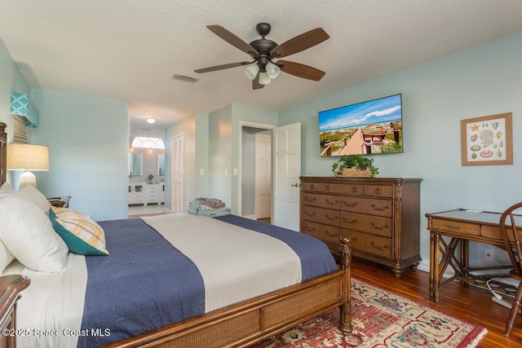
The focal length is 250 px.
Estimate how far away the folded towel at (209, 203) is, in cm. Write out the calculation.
Edge pixels: (196, 198), (225, 206)
True span ≈ 34.8 cm
Span in pixels = sqrt((225 - 196)^2 + (206 - 198)^2) = 30 px
Distance = focal length * true span / span in pixels = 250 * 34.8 / 30 = 290.0 cm
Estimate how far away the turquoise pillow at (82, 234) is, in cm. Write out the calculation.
Edge pixels: (49, 218), (106, 247)
True span ≈ 36.5 cm
Span in pixels = sqrt((106 - 49)^2 + (247 - 218)^2) = 64 px
Distance = focal length * true span / span in pixels = 250 * 36.5 / 64 = 142.6 cm
